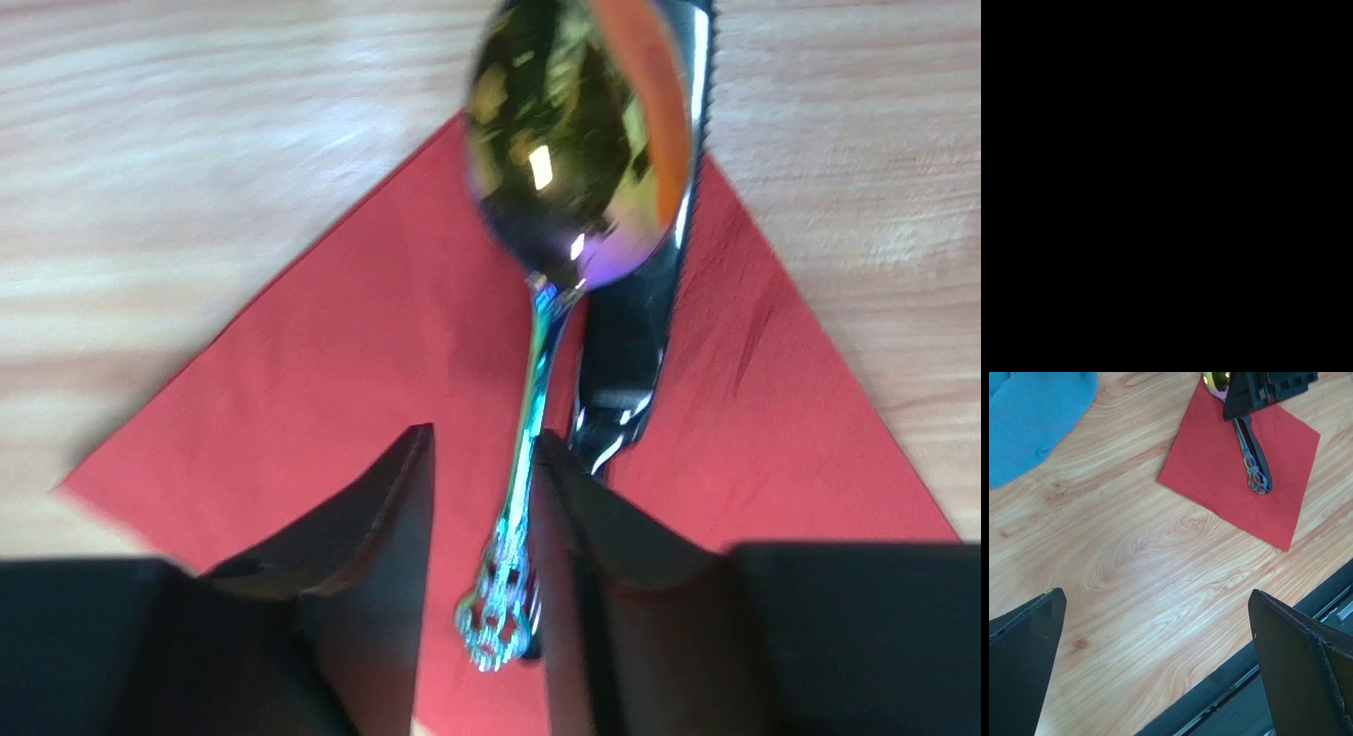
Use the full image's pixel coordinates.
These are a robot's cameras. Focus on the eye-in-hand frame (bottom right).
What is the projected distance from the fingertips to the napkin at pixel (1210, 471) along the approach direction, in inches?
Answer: 10.9
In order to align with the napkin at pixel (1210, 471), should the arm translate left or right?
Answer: right
